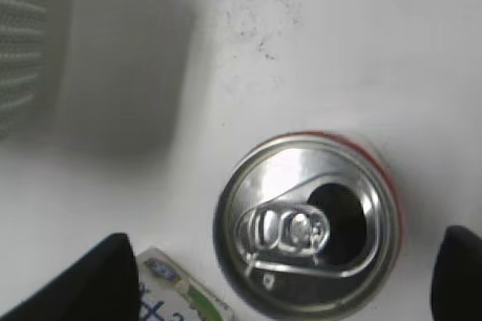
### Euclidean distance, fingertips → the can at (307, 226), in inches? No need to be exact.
1 in.

